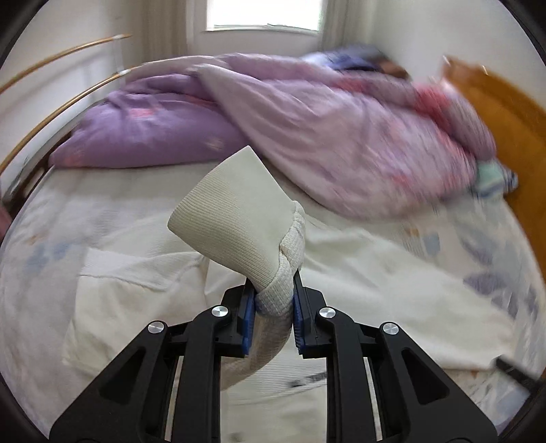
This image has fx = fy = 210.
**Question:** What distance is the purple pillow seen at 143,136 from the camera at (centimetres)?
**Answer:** 45.0

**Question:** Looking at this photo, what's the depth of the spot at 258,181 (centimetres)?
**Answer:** 11.5

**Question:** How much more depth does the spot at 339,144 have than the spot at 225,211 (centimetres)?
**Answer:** 36.6

